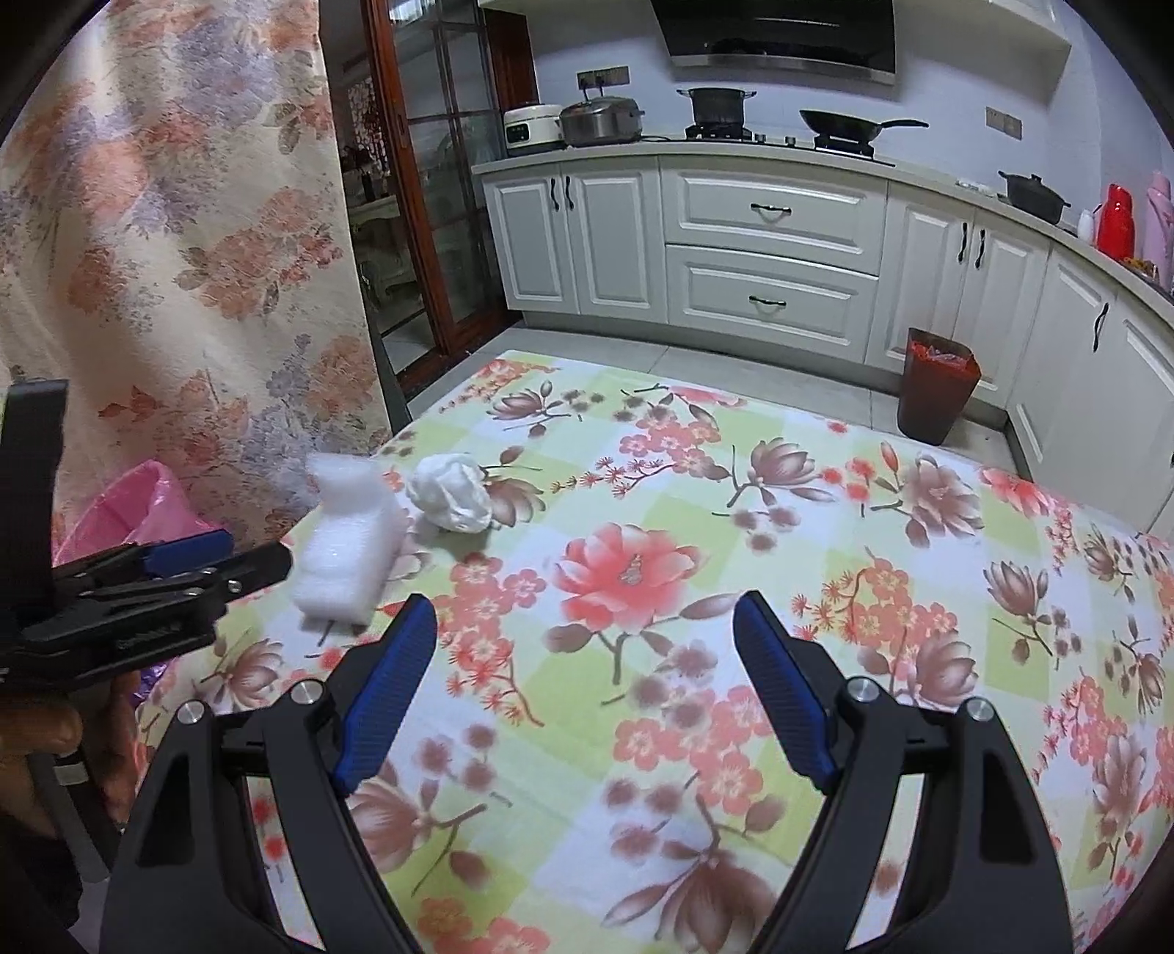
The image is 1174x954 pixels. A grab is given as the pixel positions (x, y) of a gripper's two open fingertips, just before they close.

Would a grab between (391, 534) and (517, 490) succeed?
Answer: No

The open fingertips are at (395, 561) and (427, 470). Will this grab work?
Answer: No

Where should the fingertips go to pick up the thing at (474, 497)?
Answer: [[475, 555], [490, 462]]

